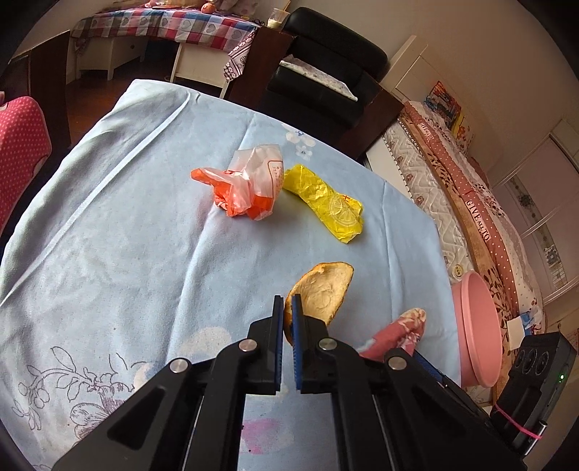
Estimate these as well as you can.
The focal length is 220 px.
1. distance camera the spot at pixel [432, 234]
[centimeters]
The depth is 31.9 cm.
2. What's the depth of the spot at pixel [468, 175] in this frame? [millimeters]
Somewhere near 771 mm.
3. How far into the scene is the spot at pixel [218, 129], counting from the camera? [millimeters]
It's 216 mm away.
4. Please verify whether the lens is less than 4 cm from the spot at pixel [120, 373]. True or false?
false
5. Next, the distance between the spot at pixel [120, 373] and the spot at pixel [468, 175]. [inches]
Approximately 49.2 in.
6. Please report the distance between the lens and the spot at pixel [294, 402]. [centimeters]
The camera is 12.8 cm from the spot at pixel [294, 402].
